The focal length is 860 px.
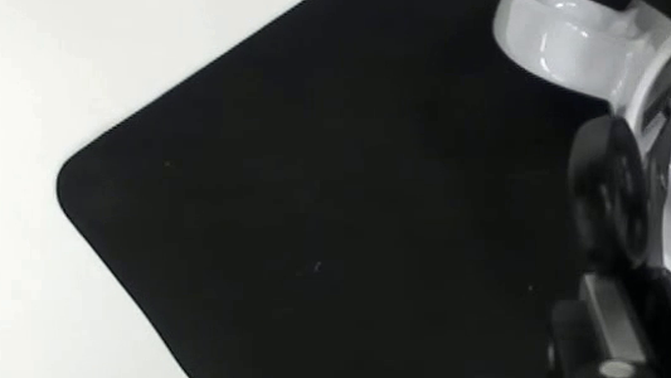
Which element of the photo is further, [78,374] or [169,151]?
[78,374]

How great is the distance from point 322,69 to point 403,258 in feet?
0.26

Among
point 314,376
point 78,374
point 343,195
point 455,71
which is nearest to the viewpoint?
point 455,71

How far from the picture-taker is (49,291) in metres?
0.38

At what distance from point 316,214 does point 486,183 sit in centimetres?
6.8

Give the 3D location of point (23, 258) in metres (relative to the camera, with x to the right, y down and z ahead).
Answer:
(-0.125, 0.029, 0.376)

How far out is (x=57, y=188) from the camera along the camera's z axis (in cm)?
36.2

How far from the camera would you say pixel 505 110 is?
311mm

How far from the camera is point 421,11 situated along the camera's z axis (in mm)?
307

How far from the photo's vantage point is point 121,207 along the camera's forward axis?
1.174 feet

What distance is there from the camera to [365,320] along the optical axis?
350mm

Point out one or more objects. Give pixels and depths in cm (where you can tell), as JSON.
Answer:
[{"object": "scissors", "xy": [591, 190]}, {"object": "mat", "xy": [383, 217], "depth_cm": 33.4}]

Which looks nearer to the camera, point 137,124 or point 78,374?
point 137,124

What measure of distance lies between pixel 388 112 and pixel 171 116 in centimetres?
8.3

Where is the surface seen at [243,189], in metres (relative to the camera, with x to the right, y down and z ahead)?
(-0.034, 0.001, 0.344)

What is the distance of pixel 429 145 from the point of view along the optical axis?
12.65 inches

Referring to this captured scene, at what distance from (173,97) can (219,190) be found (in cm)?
3.9

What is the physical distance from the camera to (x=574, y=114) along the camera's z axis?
0.30 m
